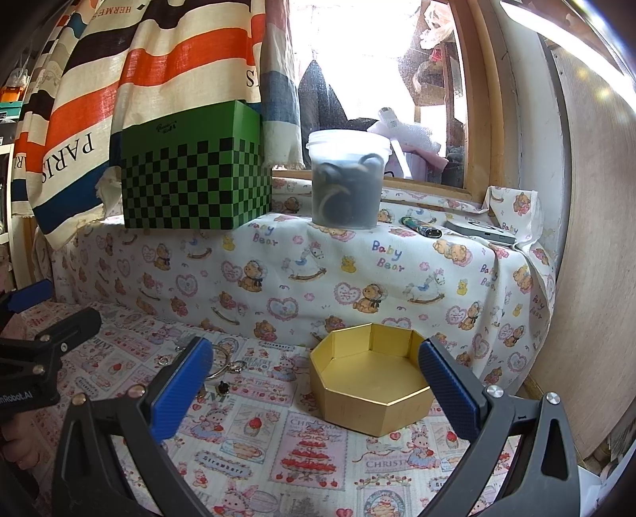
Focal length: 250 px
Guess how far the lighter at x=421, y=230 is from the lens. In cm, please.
Roughly 25.0 cm
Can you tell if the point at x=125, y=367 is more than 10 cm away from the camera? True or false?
True
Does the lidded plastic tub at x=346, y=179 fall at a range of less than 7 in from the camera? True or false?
False
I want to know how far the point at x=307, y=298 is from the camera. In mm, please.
Roughly 262 mm
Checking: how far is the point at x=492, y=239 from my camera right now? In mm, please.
Roughly 243 mm
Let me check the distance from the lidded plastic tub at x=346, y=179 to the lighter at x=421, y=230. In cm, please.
Roughly 10.0 cm
